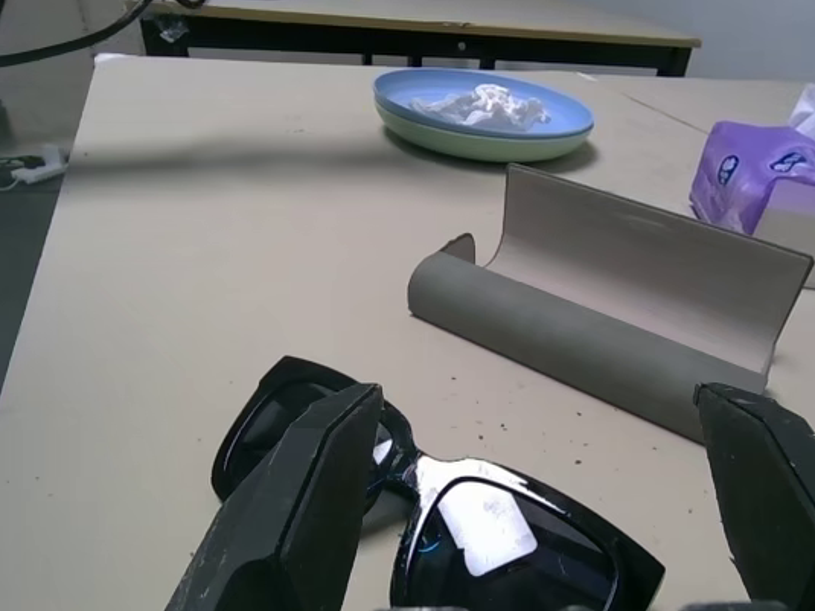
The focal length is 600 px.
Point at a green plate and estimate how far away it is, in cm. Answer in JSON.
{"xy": [482, 142], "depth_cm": 45.0}
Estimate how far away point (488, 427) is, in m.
0.219
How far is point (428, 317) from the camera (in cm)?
27.1
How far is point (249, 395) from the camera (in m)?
0.215
